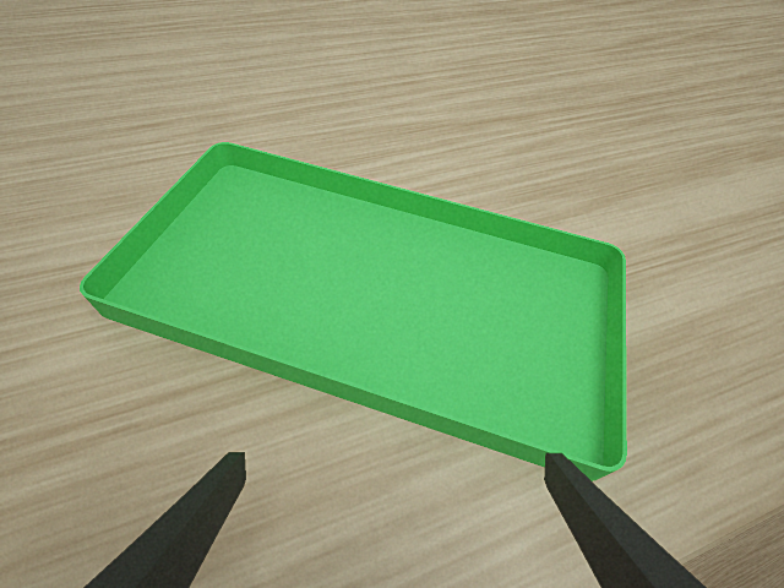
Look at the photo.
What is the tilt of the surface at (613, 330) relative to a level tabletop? 89 degrees
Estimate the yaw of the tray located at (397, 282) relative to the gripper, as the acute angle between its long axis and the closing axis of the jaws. 18 degrees
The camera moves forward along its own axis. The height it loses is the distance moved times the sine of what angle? 54 degrees
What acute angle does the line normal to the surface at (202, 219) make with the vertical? 0 degrees
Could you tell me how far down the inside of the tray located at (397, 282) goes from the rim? 1.6 cm
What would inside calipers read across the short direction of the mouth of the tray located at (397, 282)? 11.8 cm
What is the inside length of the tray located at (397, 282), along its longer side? 23.8 cm
